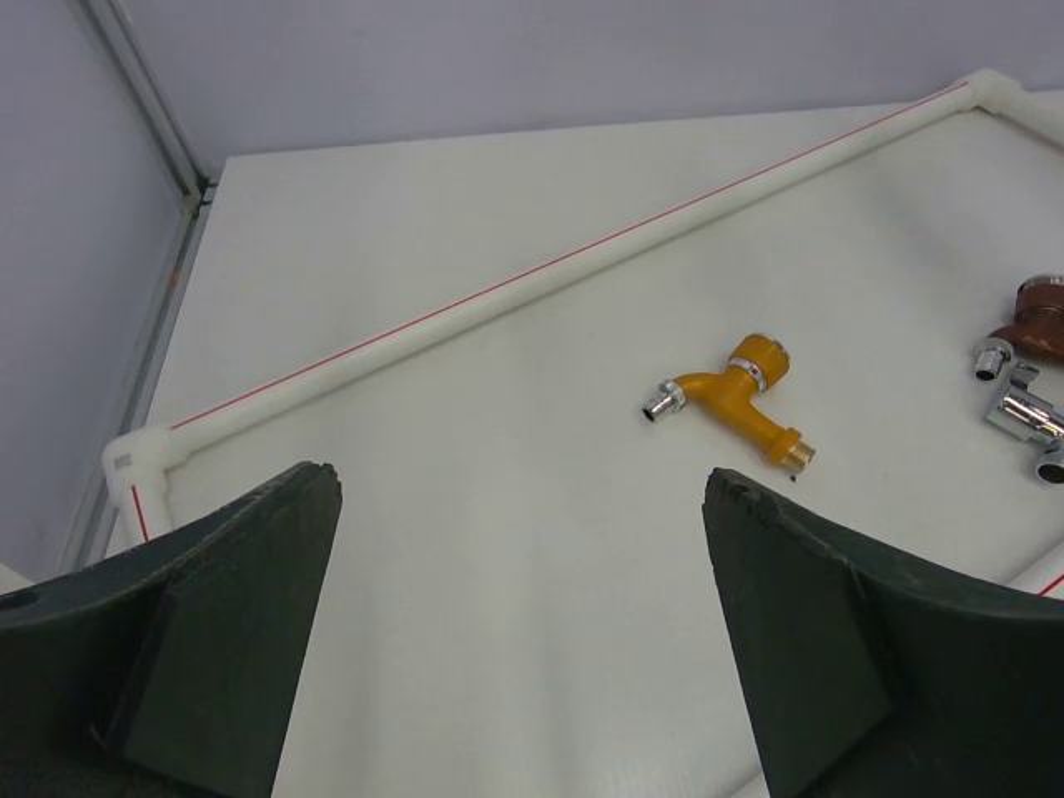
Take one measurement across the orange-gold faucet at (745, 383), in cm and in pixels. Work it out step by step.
Actual size ~ 7.1 cm
Opposite edges: (730, 426), (763, 336)
Size in the image = sqrt((763 - 730)**2 + (426 - 336)**2) = 96 px
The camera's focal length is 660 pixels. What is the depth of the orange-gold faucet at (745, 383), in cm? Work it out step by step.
Distance = focal length * actual size / size in the image = 660 * 7.1 / 96 = 48.8 cm
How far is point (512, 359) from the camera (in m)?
0.508
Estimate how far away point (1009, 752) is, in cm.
6.1
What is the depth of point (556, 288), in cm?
54.6
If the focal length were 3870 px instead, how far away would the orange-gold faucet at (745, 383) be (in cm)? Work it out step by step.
Distance = focal length * actual size / size in the image = 3870 * 7.1 / 96 = 286.2 cm
